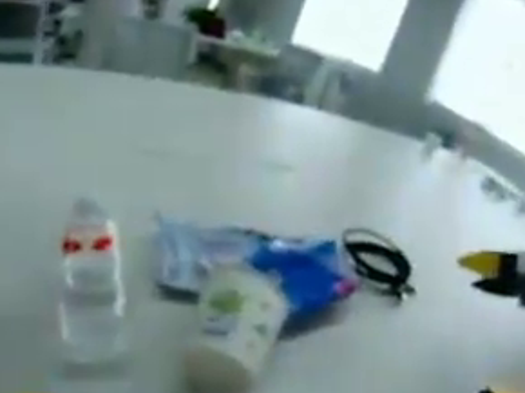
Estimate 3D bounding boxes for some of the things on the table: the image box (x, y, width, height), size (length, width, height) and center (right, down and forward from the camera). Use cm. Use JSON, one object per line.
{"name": "white plastic bottle", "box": [60, 199, 67, 167], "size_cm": [14.7, 4.8, 5.6], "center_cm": [-14.1, 6.0, 28.4]}

